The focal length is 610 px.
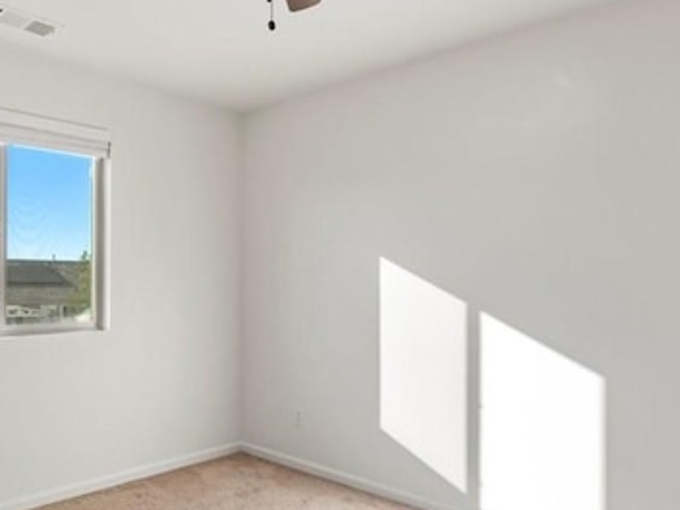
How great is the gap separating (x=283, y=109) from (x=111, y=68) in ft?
3.88

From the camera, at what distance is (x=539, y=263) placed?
9.95ft

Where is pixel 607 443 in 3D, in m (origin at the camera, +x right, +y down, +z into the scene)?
(1.14, 0.82, 2.81)

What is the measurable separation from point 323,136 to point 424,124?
0.71 meters

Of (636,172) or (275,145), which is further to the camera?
(275,145)

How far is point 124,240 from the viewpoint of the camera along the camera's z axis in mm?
3588

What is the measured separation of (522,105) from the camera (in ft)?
10.3

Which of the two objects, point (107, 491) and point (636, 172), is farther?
point (107, 491)

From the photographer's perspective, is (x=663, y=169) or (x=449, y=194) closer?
(x=663, y=169)

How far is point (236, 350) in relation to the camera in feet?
14.1

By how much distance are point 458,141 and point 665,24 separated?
0.97 meters

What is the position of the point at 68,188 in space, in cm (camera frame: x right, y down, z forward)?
(-160, -39, 342)

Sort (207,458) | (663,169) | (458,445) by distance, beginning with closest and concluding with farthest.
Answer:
1. (663,169)
2. (458,445)
3. (207,458)

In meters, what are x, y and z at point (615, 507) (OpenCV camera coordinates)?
(1.17, 1.09, 2.79)

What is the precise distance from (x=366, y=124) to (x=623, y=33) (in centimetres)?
135

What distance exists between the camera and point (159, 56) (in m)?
3.28

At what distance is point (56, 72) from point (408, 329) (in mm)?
2422

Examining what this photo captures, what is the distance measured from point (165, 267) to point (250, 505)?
155cm

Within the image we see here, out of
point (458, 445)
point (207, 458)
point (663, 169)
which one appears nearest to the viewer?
point (663, 169)

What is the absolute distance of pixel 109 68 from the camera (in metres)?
3.41

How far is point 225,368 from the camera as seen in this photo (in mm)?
4205

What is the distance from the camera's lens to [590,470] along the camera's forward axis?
2857 millimetres

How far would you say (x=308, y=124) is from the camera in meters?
3.99
